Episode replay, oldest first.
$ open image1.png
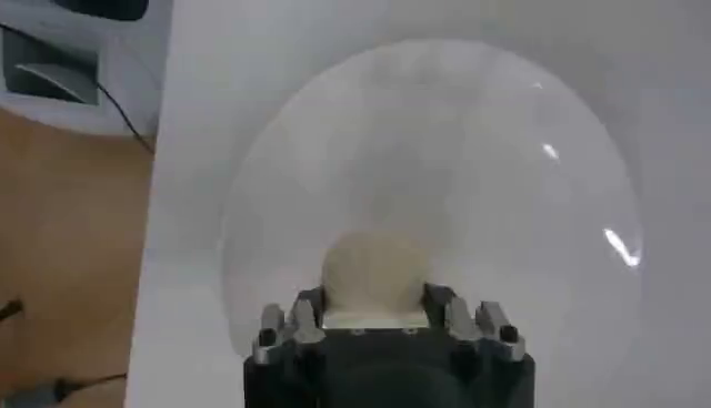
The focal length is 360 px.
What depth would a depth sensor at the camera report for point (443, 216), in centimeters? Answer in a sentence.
The depth of point (443, 216) is 27.3 cm.
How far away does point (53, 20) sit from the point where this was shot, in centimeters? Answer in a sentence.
Seen from the camera, point (53, 20) lies at a depth of 69.3 cm.
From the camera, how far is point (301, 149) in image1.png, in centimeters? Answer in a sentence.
As far as I can tell, point (301, 149) in image1.png is 24.7 cm from the camera.
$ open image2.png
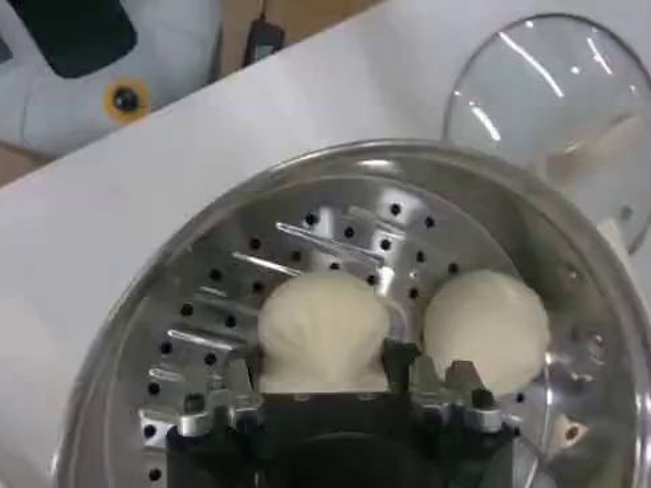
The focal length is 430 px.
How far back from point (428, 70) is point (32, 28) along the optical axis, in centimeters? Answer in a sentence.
The range offset of point (32, 28) beyond point (428, 70) is 28.8 cm.
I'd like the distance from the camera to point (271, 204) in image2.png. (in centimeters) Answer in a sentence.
Point (271, 204) in image2.png sits 24.4 cm from the camera.
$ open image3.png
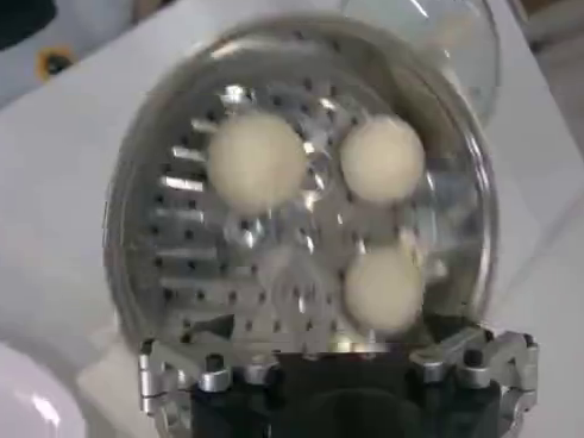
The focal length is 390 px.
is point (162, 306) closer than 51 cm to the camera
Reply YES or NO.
YES
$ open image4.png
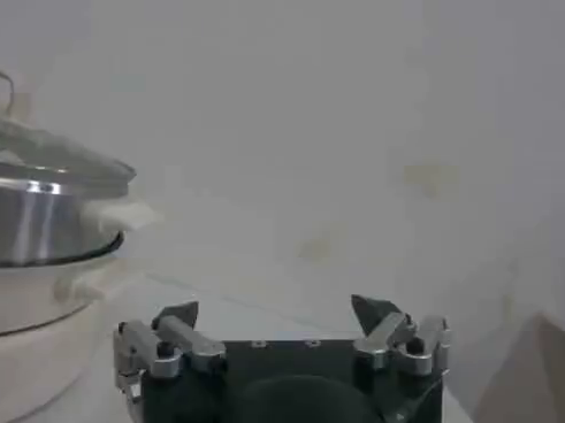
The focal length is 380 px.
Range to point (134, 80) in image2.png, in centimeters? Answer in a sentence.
Point (134, 80) in image2.png lies at roughly 81.6 cm from the camera.
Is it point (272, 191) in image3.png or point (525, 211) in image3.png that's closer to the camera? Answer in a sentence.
Point (272, 191) in image3.png and point (525, 211) in image3.png differ in depth, and the closer of them is point (272, 191) in image3.png.
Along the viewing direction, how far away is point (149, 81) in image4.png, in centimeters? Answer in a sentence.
The distance between the lens and point (149, 81) in image4.png is 64.6 cm.
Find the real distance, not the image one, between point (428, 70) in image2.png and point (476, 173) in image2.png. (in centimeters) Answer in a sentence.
Point (428, 70) in image2.png and point (476, 173) in image2.png are 29.5 cm apart.
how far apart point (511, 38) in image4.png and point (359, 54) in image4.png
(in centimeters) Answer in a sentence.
Point (359, 54) in image4.png lies at a distance from point (511, 38) in image4.png of about 24.3 cm.
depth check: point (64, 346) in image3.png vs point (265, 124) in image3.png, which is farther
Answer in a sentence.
Seen from the camera, of point (64, 346) in image3.png and point (265, 124) in image3.png the further one is point (64, 346) in image3.png.
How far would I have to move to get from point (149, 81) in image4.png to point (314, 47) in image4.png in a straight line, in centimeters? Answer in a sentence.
In the real scene, point (149, 81) in image4.png and point (314, 47) in image4.png are separated by 29.1 cm, point to point.
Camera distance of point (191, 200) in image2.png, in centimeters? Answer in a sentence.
The camera is separated from point (191, 200) in image2.png by 38.0 cm.
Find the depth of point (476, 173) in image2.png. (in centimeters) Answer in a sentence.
Point (476, 173) in image2.png appears at a camera distance of 20.2 cm.
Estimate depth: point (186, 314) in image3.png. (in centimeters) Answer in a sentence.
In camera coordinates, point (186, 314) in image3.png has a depth of 29.8 cm.
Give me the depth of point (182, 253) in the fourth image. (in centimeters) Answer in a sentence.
The picture puts point (182, 253) in the fourth image at a depth of 68.4 cm.
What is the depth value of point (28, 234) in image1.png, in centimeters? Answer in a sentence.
From where the picture was taken, point (28, 234) in image1.png is about 95.2 cm away.
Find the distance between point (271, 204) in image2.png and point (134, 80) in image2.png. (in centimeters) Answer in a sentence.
The direct distance between point (271, 204) in image2.png and point (134, 80) in image2.png works out to 72.7 cm.
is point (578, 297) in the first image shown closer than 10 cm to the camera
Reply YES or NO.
NO
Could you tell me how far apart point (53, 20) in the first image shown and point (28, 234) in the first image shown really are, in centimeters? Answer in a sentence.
Point (53, 20) in the first image shown and point (28, 234) in the first image shown sit about 58.1 cm from each other.
